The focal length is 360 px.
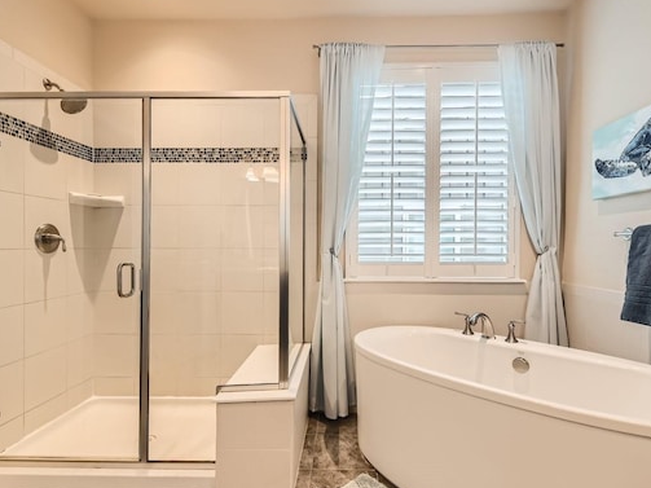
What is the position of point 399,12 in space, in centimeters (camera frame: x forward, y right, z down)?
(241, 50, -156)

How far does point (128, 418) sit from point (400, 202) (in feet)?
6.82

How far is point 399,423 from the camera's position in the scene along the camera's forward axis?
5.54ft

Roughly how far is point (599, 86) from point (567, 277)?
3.83 ft

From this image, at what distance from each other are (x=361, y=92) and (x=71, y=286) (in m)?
2.15

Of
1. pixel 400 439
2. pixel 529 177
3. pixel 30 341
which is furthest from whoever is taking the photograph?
pixel 529 177

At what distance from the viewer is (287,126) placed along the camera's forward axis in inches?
72.9

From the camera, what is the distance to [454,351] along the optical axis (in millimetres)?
2207

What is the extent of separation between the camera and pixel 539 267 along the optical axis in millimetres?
2365

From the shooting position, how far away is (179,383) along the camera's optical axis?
214 cm

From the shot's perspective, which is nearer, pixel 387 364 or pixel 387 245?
pixel 387 364

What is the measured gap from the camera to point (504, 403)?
1.33 metres

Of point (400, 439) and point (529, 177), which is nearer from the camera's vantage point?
point (400, 439)

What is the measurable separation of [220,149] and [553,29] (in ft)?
7.67

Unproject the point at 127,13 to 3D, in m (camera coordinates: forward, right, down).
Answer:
(2.47, -1.35, -1.57)

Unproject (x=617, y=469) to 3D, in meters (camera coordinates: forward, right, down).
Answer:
(1.12, 0.91, 0.70)

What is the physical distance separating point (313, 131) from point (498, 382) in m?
1.94

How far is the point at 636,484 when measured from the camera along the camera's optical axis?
110 cm

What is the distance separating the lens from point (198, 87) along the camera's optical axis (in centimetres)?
253

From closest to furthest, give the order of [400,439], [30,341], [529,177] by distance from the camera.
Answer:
[400,439] → [30,341] → [529,177]

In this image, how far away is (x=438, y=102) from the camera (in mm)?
2480

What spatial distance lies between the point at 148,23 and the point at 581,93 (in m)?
2.92

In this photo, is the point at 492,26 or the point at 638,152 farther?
the point at 492,26
